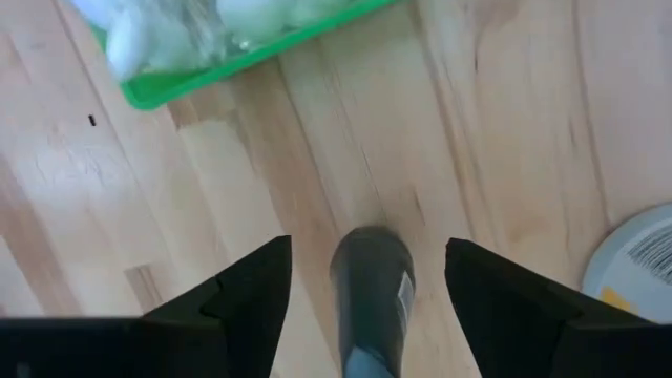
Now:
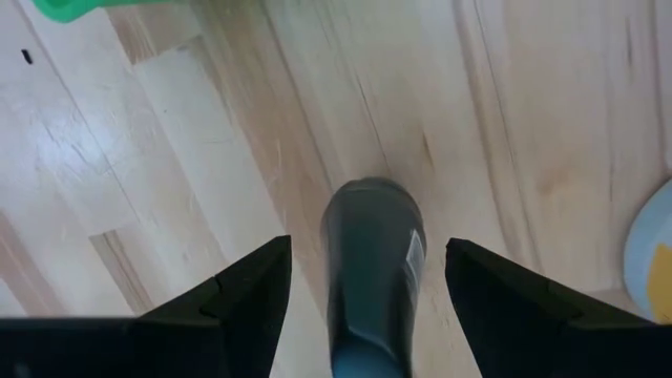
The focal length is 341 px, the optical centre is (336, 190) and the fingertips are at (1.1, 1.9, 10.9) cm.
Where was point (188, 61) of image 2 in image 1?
[224, 128]
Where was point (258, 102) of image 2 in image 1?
[280, 161]
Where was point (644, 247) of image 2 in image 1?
[595, 289]
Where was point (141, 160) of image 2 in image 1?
[177, 204]
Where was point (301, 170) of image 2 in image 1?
[313, 217]
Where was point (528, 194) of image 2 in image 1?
[501, 241]
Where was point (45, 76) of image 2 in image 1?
[105, 135]
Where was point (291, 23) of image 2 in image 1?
[309, 102]
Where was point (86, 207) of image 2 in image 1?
[125, 244]
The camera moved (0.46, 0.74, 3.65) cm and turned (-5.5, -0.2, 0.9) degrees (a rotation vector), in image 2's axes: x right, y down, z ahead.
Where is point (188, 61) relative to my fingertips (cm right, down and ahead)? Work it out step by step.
Same point in image 1: (224, 128)
Lens distortion: small
Without the rotation = (224, 128) rotated by (5.5, 0.2, -0.9) degrees = (222, 95)
Shift in x = 222 - 188 = 34 px
Pixels from centre = 222 - 336 = -114 px
Depth = (focal length * move right - pixels from centre * move ahead) / shift = (341 * 0.46 - (-114) * 3.65) / 34 = (156.86 - (-416.1)) / 34 = 572.96 / 34 = 16.9 cm
Right of the camera = (x - centre x) * depth / focal length = (188 - 336) * 16.9 / 341 = -7.3 cm
Down from the camera = (y - centre y) * depth / focal length = (61 - 190) * 16.9 / 341 = -6.4 cm
Offset = (right, down, depth) - fingertips = (-7.3, -6.4, 16.9) - (1.1, 1.9, 10.9) = (-8.4, -8.3, 6.0) cm
Between the fingers? no
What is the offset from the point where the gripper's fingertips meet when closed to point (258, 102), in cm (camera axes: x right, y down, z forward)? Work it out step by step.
Same point in image 1: (280, 161)
Lens distortion: small
Without the rotation = (280, 161) rotated by (5.5, 0.2, -0.9) degrees = (280, 129)
Shift in y = 129 - 102 = 27 px
Pixels from centre = 129 - 190 = -61 px
Depth = (focal length * move down - pixels from centre * move ahead) / shift = (341 * 0.74 - (-61) * 3.65) / 27 = (252.34 - (-222.65)) / 27 = 474.99 / 27 = 17.6 cm
Right of the camera = (x - centre x) * depth / focal length = (258 - 336) * 17.6 / 341 = -4.0 cm
Down from the camera = (y - centre y) * depth / focal length = (102 - 190) * 17.6 / 341 = -4.5 cm
Offset = (right, down, depth) - fingertips = (-4.0, -4.5, 17.6) - (1.1, 1.9, 10.9) = (-5.1, -6.4, 6.7) cm
Between the fingers? no
